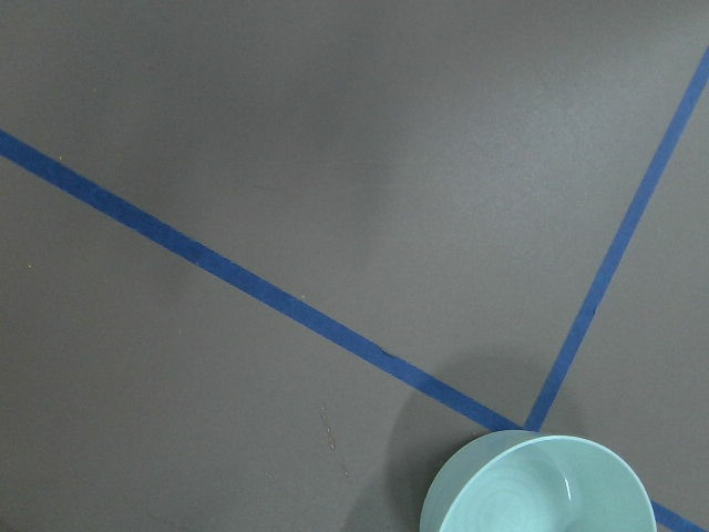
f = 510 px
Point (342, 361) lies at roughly 26.5 centimetres from the camera.
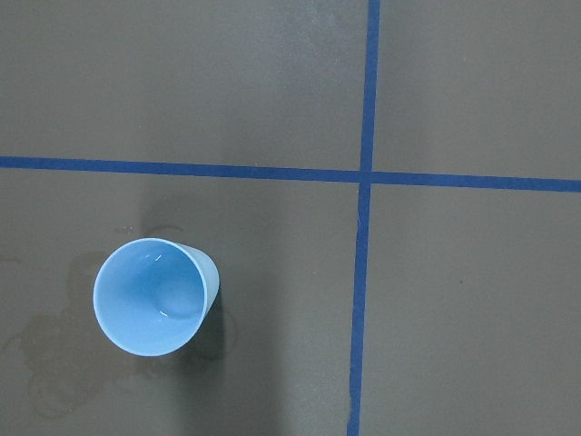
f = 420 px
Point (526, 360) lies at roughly 34.3 centimetres from the camera.
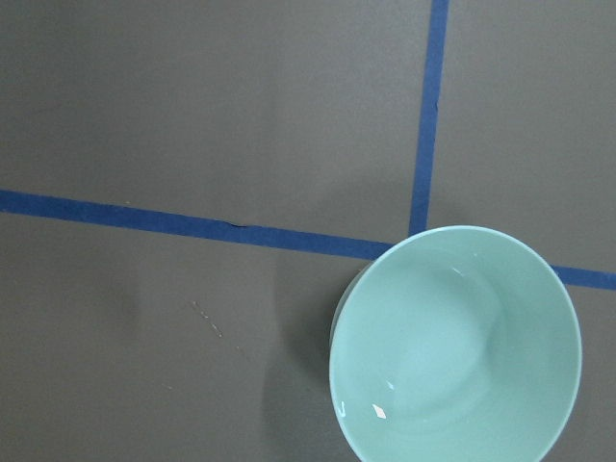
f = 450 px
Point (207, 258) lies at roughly 20.4 centimetres from the camera.
